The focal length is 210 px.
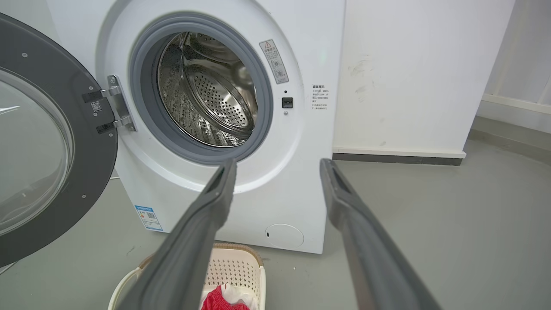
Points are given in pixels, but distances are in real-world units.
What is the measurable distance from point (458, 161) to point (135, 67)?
1366 millimetres

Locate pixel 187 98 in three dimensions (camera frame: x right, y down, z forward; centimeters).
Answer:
(-34.9, -22.1, 86.0)

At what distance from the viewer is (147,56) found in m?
0.466

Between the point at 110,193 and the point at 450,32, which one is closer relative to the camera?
the point at 450,32

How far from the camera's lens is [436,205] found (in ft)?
2.683

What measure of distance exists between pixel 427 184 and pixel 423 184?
15mm

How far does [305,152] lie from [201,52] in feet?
1.986

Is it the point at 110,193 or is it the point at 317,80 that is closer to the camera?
the point at 317,80

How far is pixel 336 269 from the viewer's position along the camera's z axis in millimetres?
627

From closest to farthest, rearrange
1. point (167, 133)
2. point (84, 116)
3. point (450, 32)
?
point (84, 116) → point (167, 133) → point (450, 32)

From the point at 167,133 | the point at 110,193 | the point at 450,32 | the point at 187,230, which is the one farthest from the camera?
the point at 110,193

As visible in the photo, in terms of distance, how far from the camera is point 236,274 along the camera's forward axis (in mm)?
570

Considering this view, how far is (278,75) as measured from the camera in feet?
1.387

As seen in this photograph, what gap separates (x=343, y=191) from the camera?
9.1 cm

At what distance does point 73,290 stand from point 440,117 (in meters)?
1.510

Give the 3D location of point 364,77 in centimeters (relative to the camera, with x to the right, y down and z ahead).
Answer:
(39.8, -33.0, 92.2)

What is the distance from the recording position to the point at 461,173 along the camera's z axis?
3.204 feet

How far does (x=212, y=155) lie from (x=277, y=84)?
0.256m

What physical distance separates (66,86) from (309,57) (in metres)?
0.487

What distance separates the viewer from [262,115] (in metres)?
0.467

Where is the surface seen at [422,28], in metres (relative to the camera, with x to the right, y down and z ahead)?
(0.582, -0.483, 0.801)

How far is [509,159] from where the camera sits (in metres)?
1.046

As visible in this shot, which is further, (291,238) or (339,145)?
(339,145)
